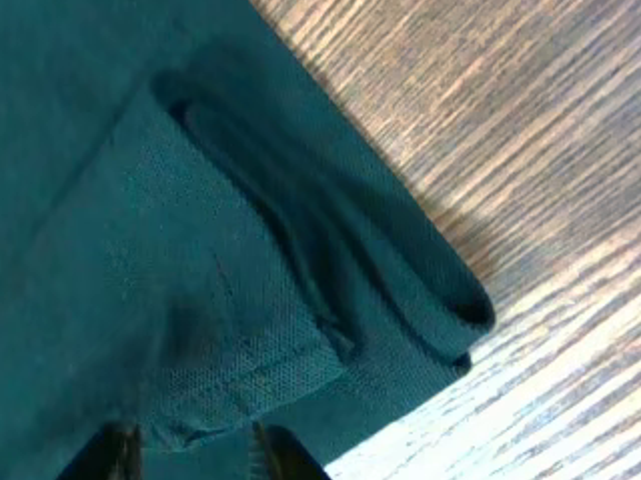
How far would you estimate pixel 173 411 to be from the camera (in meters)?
0.172

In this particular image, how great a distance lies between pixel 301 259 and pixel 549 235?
5.1cm

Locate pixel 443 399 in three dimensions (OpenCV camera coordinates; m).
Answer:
(0.026, 0.035, 0.151)

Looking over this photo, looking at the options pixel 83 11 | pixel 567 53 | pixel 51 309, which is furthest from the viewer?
pixel 51 309

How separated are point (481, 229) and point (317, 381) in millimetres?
52

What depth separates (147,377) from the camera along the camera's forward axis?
17.2 centimetres

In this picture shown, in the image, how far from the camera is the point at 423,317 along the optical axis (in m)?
0.147

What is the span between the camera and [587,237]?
0.135m

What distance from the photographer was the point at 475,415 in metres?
0.150

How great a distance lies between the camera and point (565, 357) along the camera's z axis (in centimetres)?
14.2

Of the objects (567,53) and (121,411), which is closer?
(567,53)

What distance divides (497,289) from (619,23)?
0.054 metres

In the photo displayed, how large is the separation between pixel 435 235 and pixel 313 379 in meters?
0.046

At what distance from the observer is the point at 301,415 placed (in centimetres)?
16.2

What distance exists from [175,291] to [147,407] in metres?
0.036

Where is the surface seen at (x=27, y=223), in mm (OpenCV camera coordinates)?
(-81, -4, 169)

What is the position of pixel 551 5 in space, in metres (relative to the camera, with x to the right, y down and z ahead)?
(0.041, -0.043, 0.126)

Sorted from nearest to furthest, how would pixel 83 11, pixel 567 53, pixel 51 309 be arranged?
1. pixel 567 53
2. pixel 83 11
3. pixel 51 309

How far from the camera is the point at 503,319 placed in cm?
14.3

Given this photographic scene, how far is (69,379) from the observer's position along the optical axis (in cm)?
17.9

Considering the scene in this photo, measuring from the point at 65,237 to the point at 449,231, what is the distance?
0.098m

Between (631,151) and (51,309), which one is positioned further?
(51,309)
